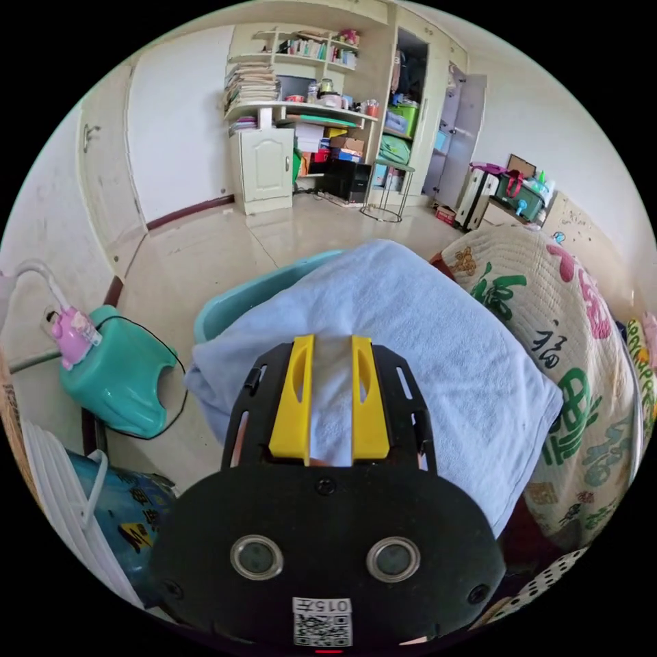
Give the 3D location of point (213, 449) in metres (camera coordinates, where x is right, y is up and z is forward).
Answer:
(-0.503, -0.482, 0.626)

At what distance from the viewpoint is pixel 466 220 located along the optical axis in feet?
8.09

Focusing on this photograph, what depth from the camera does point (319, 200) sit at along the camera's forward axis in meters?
2.47

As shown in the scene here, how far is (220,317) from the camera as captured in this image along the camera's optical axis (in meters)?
0.50

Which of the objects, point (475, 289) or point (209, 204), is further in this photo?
point (209, 204)

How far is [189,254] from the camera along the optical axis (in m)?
1.40

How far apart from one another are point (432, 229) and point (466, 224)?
887 mm

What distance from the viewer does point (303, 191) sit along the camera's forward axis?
2594 mm

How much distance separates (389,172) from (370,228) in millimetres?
1460

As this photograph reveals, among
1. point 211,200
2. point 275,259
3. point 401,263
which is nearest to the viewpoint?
point 401,263

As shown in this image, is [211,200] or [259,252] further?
[211,200]

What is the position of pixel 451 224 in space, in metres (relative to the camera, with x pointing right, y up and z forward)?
(2.126, 1.990, 2.711)

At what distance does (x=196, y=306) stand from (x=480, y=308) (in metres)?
1.40

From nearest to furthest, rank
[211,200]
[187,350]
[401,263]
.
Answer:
[401,263] < [187,350] < [211,200]

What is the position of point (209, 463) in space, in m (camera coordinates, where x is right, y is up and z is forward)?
(-0.510, -0.531, 0.588)

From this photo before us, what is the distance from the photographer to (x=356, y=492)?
0.04m

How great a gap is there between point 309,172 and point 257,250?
74.52 inches

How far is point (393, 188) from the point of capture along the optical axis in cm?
259.7

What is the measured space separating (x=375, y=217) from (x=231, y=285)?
2.09 m

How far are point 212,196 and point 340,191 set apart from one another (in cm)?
194.4

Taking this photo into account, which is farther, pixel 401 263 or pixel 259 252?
pixel 259 252

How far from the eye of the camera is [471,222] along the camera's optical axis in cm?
241.5

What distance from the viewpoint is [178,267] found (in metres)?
1.28
